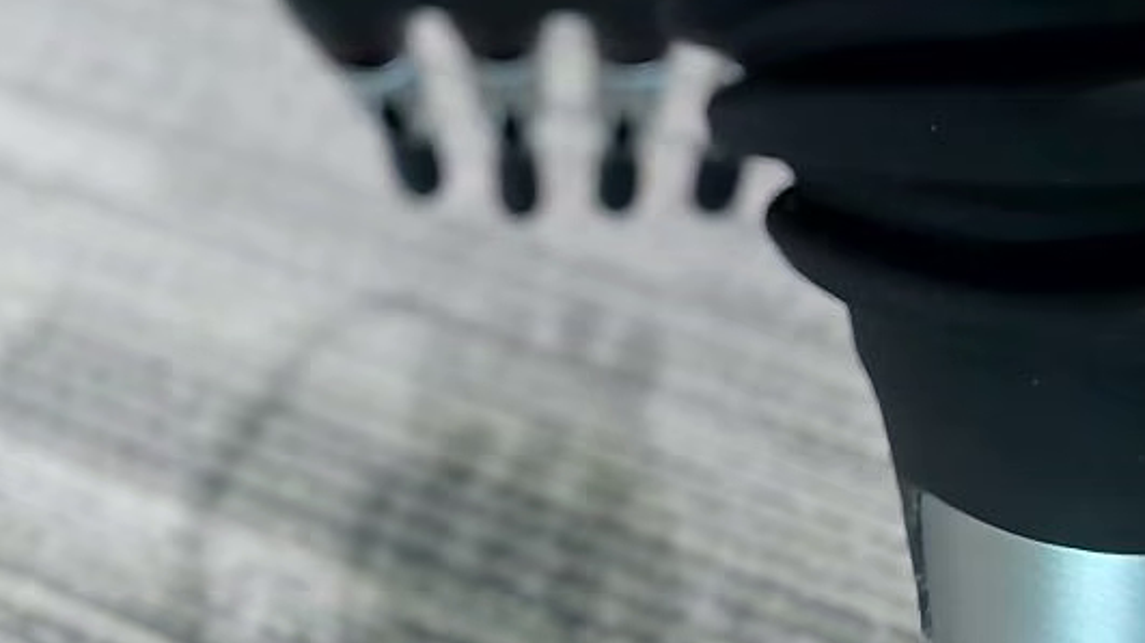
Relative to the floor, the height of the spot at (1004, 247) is 18.8 centimetres.
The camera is 24.0 centimetres above the floor.
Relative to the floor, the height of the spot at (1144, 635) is 15.8 centimetres.
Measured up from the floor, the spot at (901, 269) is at 18.3 centimetres.
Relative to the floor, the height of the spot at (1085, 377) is 18.2 centimetres.
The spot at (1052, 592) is 15.9 centimetres above the floor.
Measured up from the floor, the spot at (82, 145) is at 0.0 centimetres.
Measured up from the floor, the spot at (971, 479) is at 16.5 centimetres.
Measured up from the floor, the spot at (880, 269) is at 18.1 centimetres.
